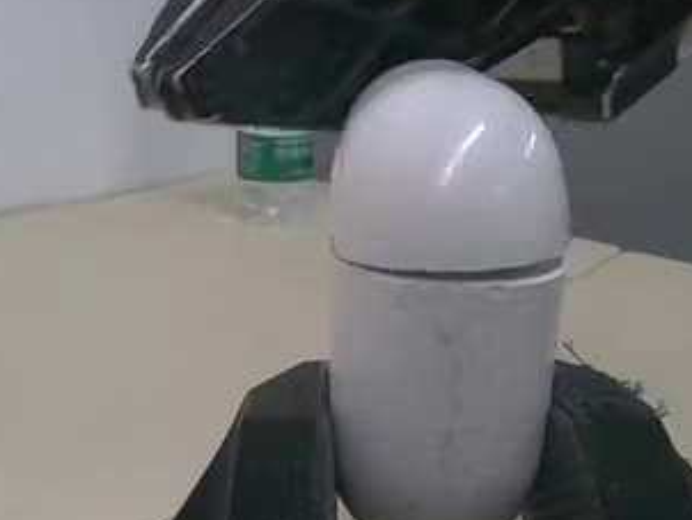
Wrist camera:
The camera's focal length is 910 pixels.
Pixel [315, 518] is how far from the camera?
6.6 cm
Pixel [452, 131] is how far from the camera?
7.6 cm
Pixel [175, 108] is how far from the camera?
9.2 cm
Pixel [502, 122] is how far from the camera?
7.9 cm
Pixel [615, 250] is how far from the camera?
66.5 cm
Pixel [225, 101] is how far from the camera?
9.1 cm
